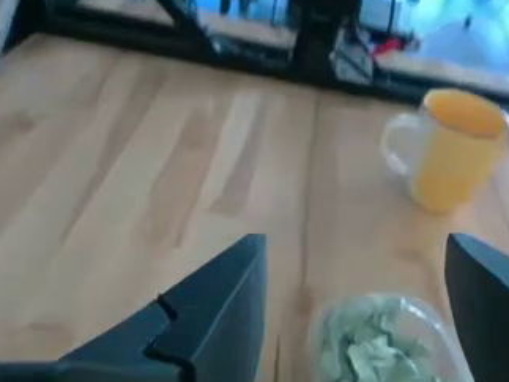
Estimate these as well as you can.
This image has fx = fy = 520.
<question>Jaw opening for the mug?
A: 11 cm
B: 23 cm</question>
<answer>A</answer>
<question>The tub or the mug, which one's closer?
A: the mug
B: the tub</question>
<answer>B</answer>
